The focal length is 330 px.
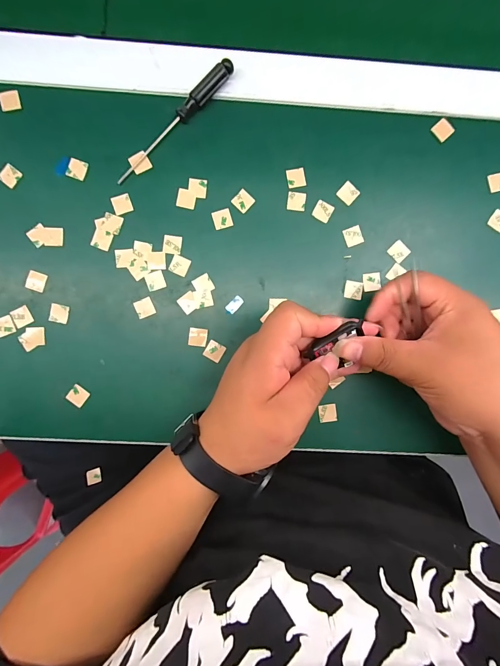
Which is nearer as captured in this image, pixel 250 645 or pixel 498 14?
pixel 250 645

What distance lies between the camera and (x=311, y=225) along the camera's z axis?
288 millimetres

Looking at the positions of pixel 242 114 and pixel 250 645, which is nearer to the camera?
pixel 250 645

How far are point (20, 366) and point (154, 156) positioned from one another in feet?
0.69

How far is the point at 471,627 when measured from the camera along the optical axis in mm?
172

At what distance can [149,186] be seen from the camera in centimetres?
28.4

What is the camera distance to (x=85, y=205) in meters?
0.28

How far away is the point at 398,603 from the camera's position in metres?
0.19

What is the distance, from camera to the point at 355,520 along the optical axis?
0.830ft

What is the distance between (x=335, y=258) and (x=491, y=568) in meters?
0.24

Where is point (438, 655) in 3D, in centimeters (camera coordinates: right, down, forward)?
(8.9, 15.3, 15.7)

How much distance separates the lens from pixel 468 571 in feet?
0.69

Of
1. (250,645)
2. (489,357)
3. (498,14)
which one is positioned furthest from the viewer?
(498,14)

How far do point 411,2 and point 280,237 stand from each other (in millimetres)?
330

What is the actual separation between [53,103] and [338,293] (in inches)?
11.42

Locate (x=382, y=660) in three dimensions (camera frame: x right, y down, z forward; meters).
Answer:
(0.062, 0.153, 0.155)

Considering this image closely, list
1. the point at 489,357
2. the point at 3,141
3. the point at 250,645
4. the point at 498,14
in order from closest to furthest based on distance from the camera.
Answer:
the point at 250,645 → the point at 489,357 → the point at 3,141 → the point at 498,14

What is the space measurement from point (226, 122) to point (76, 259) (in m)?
0.17

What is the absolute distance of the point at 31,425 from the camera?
11.16 inches

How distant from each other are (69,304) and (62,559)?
0.640ft

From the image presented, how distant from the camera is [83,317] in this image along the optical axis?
0.28 metres

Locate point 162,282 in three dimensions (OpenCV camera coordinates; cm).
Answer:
(-7.5, -4.4, 28.5)

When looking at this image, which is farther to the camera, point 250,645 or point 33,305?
point 33,305
